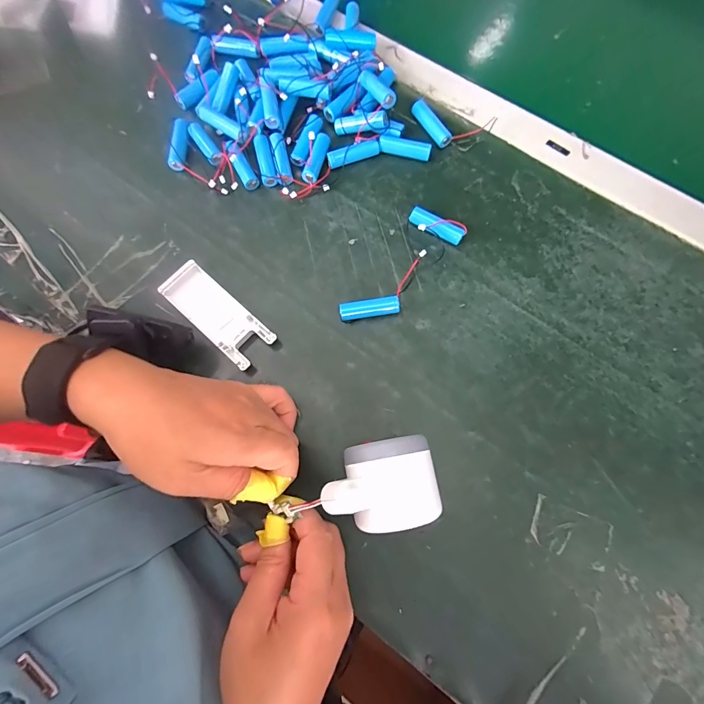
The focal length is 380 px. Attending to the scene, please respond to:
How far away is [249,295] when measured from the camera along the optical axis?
32.8 cm

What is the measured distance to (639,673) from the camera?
0.251 metres

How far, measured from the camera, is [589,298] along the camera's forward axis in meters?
0.322

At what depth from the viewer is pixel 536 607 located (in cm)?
26.3

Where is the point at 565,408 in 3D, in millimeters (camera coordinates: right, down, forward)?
(170, 45, 299)

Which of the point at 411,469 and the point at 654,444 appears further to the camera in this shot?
the point at 654,444

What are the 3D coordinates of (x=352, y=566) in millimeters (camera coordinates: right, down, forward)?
(0, 155, 272)

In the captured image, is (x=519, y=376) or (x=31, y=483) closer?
(x=31, y=483)

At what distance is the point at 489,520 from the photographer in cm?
28.0

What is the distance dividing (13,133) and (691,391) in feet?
2.178

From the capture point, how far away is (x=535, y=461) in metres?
0.290

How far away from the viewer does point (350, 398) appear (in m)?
0.306

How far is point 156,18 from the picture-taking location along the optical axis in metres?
0.396

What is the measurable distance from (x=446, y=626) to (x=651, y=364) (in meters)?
0.258

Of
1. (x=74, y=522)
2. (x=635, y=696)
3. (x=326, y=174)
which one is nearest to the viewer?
(x=74, y=522)

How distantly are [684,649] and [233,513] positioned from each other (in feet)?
1.066

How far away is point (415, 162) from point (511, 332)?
18.6cm

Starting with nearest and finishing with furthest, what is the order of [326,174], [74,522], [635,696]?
[74,522]
[635,696]
[326,174]

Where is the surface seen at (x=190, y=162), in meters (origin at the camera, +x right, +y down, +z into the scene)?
(-0.154, -0.180, 0.358)

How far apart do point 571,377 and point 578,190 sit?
0.588 feet

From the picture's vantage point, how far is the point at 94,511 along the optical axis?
0.237 metres

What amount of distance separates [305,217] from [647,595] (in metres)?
0.396

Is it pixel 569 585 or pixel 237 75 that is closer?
pixel 569 585
